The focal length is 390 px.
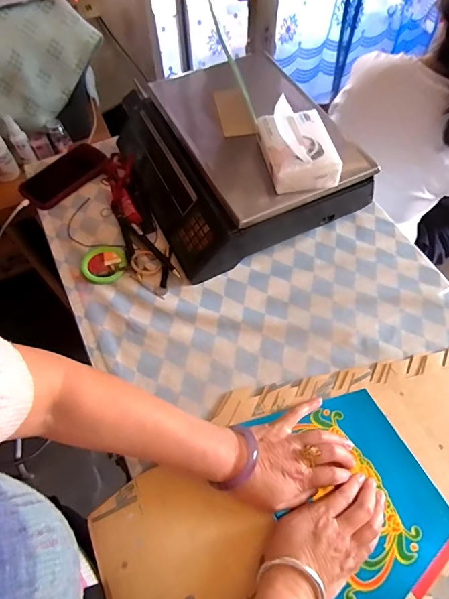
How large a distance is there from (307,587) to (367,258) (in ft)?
1.461

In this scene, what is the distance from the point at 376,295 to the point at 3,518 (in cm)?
52.4

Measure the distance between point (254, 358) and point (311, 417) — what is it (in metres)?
0.106

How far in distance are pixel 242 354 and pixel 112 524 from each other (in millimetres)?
253

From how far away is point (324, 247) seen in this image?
2.049 feet

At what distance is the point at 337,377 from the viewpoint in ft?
1.694

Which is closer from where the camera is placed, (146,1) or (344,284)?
(344,284)

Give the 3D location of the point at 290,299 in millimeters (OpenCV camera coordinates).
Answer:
(98, 0, 581)

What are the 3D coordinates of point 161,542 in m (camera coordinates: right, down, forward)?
(-0.069, 0.264, 0.425)

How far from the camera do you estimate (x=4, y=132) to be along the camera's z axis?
865 mm

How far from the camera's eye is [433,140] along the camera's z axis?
78.0 cm

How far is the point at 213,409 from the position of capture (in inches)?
19.64

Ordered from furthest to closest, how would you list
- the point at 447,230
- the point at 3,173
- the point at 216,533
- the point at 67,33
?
the point at 447,230
the point at 3,173
the point at 67,33
the point at 216,533

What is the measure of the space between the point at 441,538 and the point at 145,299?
466mm

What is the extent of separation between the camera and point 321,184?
21.21 inches

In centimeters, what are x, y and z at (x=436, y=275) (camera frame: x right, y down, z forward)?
(32.8, -3.8, 60.4)

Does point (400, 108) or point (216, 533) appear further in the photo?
point (400, 108)

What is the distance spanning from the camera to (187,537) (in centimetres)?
42.6

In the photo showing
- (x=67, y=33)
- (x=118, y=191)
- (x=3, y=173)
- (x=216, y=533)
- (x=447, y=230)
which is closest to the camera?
(x=216, y=533)

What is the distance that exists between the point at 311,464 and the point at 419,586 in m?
0.155

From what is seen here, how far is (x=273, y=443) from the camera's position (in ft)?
1.463

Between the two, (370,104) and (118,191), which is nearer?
(118,191)

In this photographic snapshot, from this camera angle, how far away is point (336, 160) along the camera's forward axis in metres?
0.518
